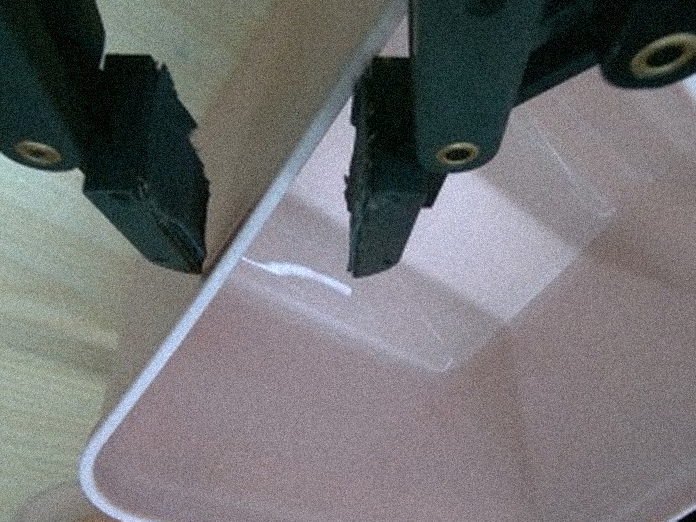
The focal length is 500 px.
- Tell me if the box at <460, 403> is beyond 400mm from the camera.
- Nope
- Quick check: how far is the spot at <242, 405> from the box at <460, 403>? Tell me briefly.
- 143mm
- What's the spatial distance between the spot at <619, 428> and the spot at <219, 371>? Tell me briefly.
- 178mm
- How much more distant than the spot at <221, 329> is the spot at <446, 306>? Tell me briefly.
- 67mm behind.
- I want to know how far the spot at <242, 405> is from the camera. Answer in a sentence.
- It's roughly 196mm from the lens.
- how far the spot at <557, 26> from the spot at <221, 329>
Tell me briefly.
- About 184mm.
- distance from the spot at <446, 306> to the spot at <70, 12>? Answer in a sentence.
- My estimate is 247mm.
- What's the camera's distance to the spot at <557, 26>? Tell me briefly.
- 63mm from the camera.
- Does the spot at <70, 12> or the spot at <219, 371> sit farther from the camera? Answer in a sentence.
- The more distant is the spot at <219, 371>.
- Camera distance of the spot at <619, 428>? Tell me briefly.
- 228mm, roughly.
